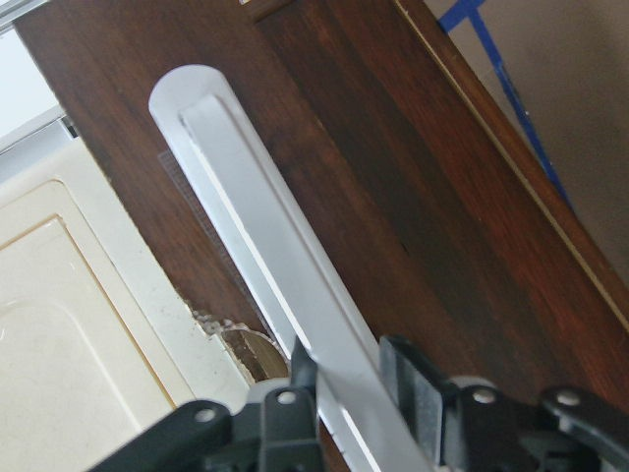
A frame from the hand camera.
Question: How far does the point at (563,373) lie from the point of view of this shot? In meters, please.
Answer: About 0.253 meters from the camera.

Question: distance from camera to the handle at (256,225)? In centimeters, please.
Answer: That's 14.2 centimeters.

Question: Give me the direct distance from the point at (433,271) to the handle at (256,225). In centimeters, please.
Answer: 14.4 centimeters

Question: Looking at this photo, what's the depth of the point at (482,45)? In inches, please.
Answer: It's 9.7 inches away.

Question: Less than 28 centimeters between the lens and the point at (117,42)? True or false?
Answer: True

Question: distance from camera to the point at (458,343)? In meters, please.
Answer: Roughly 0.185 meters.

